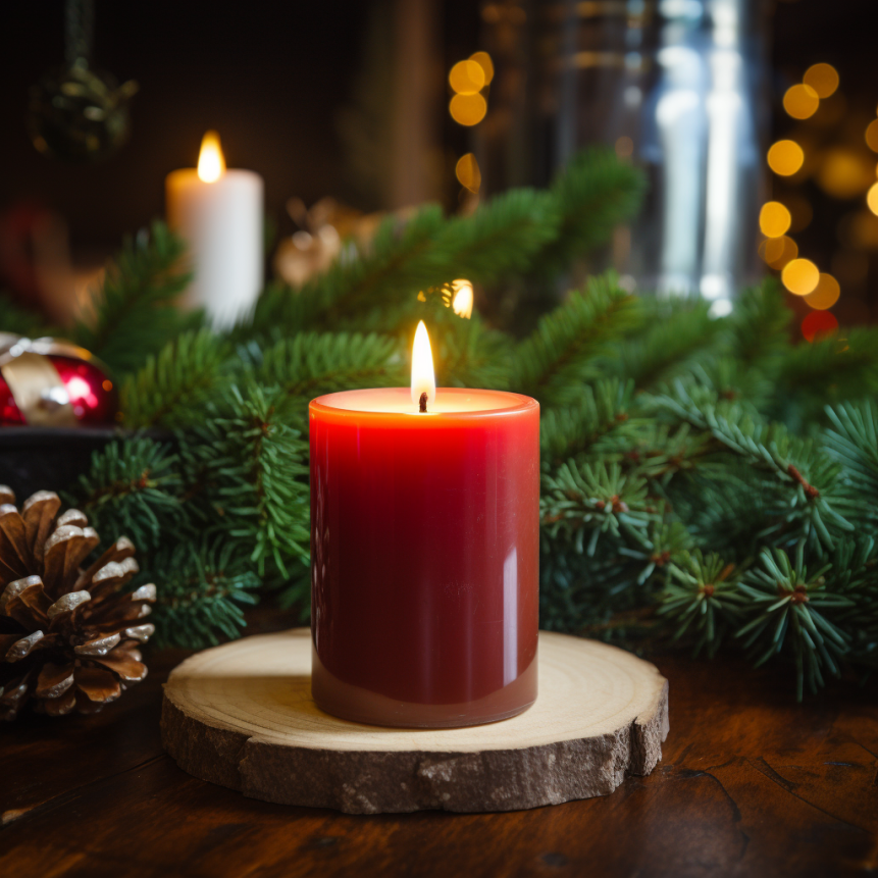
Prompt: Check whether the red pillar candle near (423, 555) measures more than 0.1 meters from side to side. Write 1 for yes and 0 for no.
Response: 0

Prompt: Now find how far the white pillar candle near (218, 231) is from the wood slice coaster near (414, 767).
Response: That's roughly 0.379 meters.

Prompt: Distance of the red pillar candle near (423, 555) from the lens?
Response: Looks like 0.434 meters.

